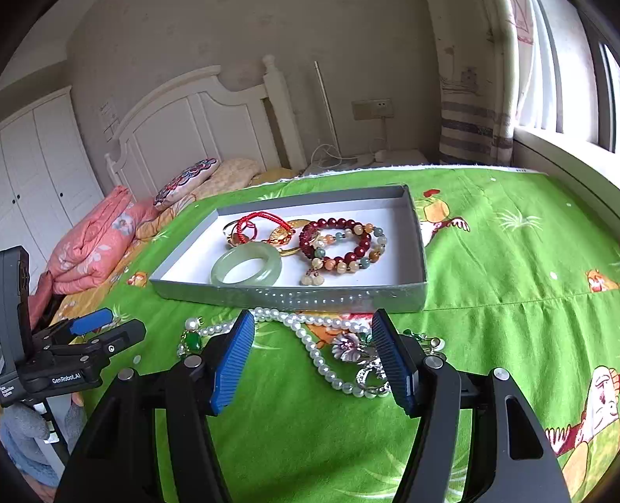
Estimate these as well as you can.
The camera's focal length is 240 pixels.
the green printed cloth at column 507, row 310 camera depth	13.5 cm
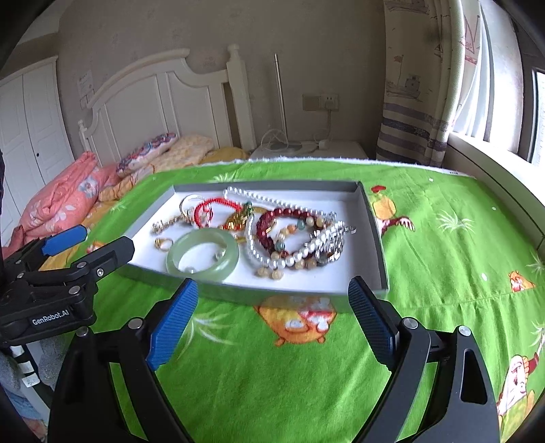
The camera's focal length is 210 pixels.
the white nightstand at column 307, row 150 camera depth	87.2 cm
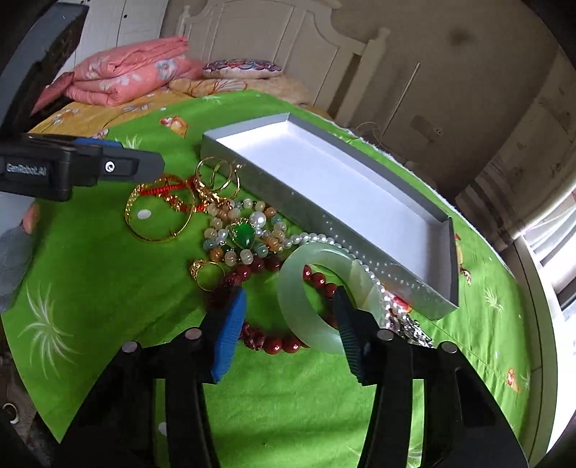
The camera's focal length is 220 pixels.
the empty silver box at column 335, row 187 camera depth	25.0 cm
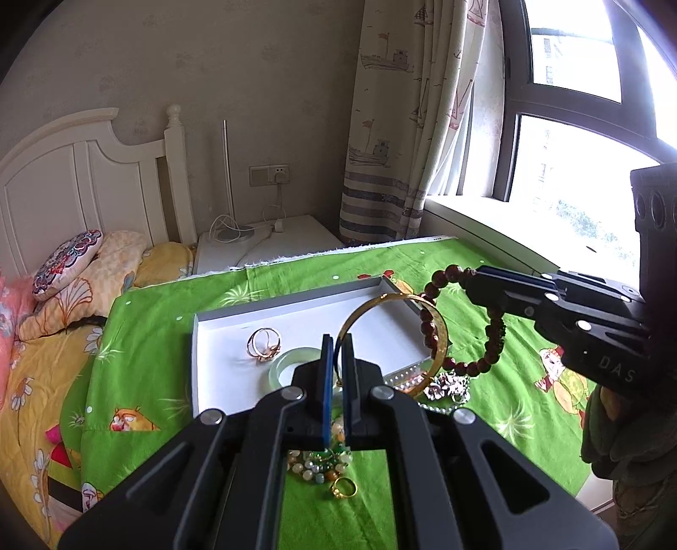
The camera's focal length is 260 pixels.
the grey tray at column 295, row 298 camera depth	36.8 cm
